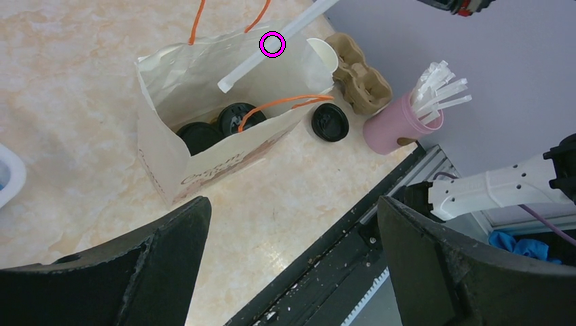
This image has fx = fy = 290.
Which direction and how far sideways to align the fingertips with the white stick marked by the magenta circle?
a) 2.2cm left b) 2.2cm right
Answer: a
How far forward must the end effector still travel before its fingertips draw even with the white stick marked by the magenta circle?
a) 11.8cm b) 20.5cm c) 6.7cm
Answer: b
